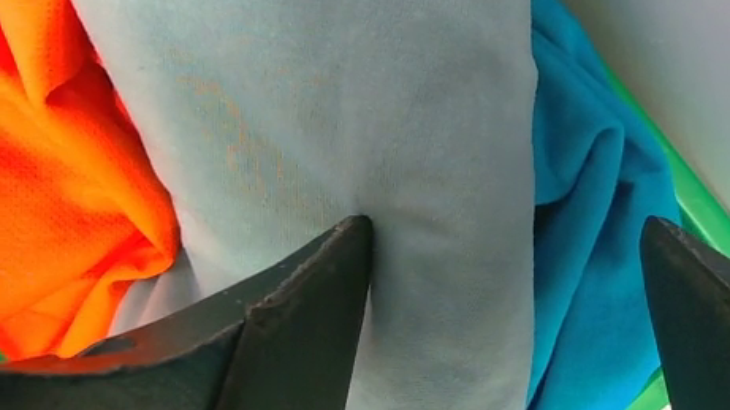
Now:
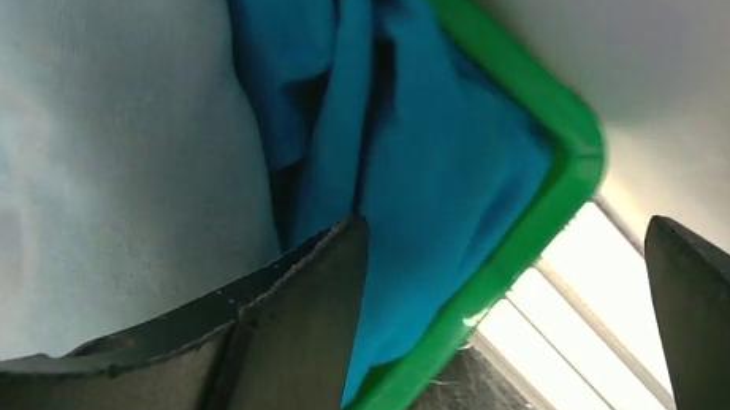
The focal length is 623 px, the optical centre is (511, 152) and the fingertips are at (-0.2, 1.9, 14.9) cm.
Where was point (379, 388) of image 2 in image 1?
out of view
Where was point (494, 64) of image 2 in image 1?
[683, 198]
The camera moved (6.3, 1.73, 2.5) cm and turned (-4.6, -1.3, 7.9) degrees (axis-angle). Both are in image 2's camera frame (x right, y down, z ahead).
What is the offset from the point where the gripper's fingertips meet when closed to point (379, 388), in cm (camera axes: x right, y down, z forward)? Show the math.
Same point in image 1: out of view, so can't triangulate
Depth ≈ 17.0 cm
Right of the camera = (x - centre x) * depth / focal length = (379 - 511) * 17.0 / 623 = -3.6 cm
Down from the camera = (y - centre y) * depth / focal length = (388 - 152) * 17.0 / 623 = 6.4 cm
From the fingertips = (right, down, depth) - fingertips = (-3.6, 6.4, 17.0) - (-0.2, 1.9, 14.9) = (-3.4, 4.5, 2.1) cm
Between the fingers? no
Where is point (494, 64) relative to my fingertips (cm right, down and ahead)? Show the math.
Same point in image 1: (683, 198)
Lens distortion: small
With the camera's turn undone = (683, 198) rotated by (4.6, 1.3, -7.9) degrees = (699, 123)
Disparity in x = 699 - 494 = 205 px
Pixels from centre = 699 - 511 = 188 px
Depth = (focal length * move right - pixels from centre * move ahead) / disparity = (623 * 6.3 - 188 * 2.5) / 205 = (3924.9 - 470) / 205 = 3454.9 / 205 = 16.9 cm
Right of the camera = (x - centre x) * depth / focal length = (494 - 511) * 16.9 / 623 = -0.5 cm
Down from the camera = (y - centre y) * depth / focal length = (64 - 152) * 16.9 / 623 = -2.4 cm
From the fingertips = (right, down, depth) - fingertips = (-0.5, -2.4, 16.9) - (-0.2, 1.9, 14.9) = (-0.3, -4.3, 2.0) cm
Between the fingers? no
